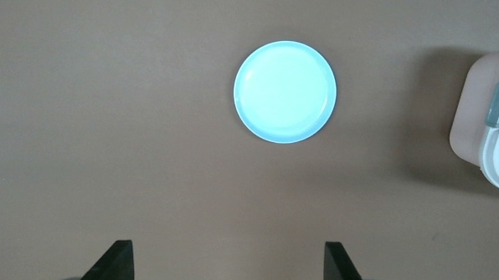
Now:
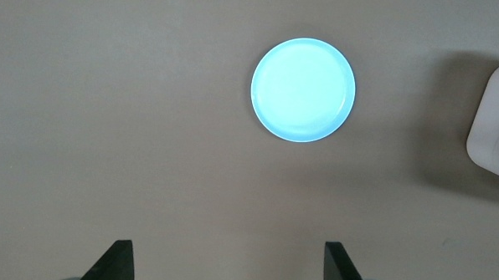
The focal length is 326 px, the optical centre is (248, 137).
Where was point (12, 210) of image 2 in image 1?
[6, 222]
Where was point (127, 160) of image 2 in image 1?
[117, 168]
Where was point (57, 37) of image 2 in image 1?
[43, 50]
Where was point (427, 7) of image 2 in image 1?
[403, 5]
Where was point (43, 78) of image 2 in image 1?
[32, 92]
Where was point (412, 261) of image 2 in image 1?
[403, 257]
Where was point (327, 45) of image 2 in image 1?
[307, 47]
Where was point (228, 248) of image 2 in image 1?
[220, 251]
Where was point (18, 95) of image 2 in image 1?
[8, 109]
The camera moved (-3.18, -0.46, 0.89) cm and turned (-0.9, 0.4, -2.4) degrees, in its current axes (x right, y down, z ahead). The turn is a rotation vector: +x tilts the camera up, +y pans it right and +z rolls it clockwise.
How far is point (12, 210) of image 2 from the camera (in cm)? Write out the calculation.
Same point in image 1: (6, 222)
Lens distortion: small
Corrected for the turn = (6, 222) rotated by (0.9, -0.4, 2.4) degrees = (0, 207)
Shift in x = 0 - 12 = -12 px
Pixels from centre = 0 - 248 = -248 px
Depth = (focal length * move right - pixels from centre * move ahead) / shift = (326 * (-3.18) - (-248) * 0.89) / (-12) = (-1036.68 - (-220.72)) / (-12) = -815.96 / (-12) = 68.0 cm
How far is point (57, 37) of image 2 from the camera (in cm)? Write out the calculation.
Same point in image 1: (43, 50)
Lens distortion: small
Corrected for the turn = (43, 50) rotated by (0.9, -0.4, 2.4) degrees = (43, 35)
Shift in x = 43 - 57 = -14 px
Pixels from centre = 43 - 248 = -205 px
Depth = (focal length * move right - pixels from centre * move ahead) / shift = (326 * (-3.18) - (-205) * 0.89) / (-14) = (-1036.68 - (-182.45)) / (-14) = -854.23 / (-14) = 61.0 cm
